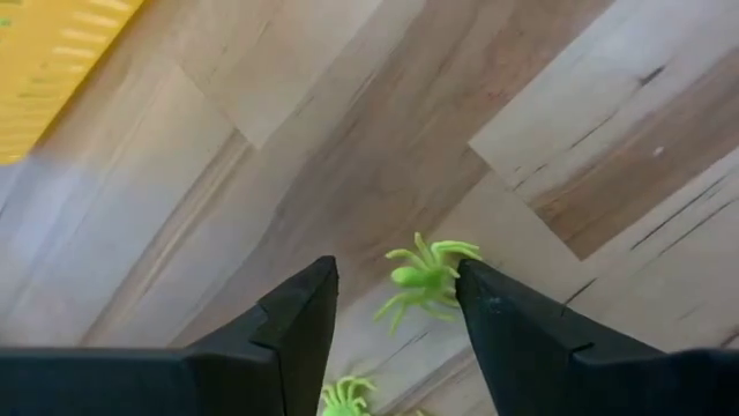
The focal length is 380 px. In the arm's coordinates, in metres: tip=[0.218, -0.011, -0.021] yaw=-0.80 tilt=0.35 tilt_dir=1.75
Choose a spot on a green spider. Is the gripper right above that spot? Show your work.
Green spider: pixel (426, 277)
Where the gripper would land: (406, 276)
Gap right in the image ≈ 0.007 m
Gap up in the image ≈ 0.002 m
Image right, in the arm's axes = (cos(yaw), sin(yaw)) = (cos(-0.80), sin(-0.80)) = (0.697, -0.717)
Image up, in the arm's axes = (-sin(yaw), cos(yaw)) = (0.717, 0.697)
Move = gap right × image right + gap up × image up = 0.007 × (0.697, -0.717) + 0.002 × (0.717, 0.697) = (0.006, -0.004) m
Target = tip + move = (0.218, -0.011) + (0.006, -0.004) = (0.224, -0.015) m
Length of the move = √(0.006² + (-0.004)²) = 0.007 m
Lined up (within 0.02 m)? 0.007 < 0.02, so yes
